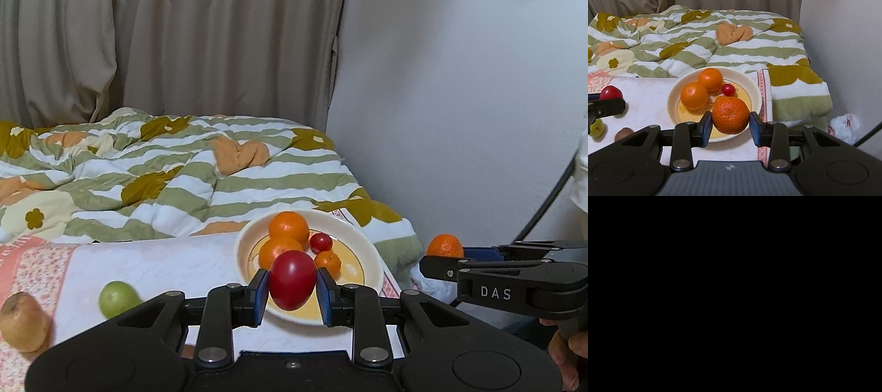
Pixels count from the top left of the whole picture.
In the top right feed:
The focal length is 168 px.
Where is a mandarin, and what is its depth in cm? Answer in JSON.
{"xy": [731, 115], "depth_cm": 12.8}
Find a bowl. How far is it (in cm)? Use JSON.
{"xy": [673, 99], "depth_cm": 35.2}
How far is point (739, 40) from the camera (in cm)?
91.5
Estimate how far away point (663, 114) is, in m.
0.345
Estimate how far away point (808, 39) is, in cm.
110.1
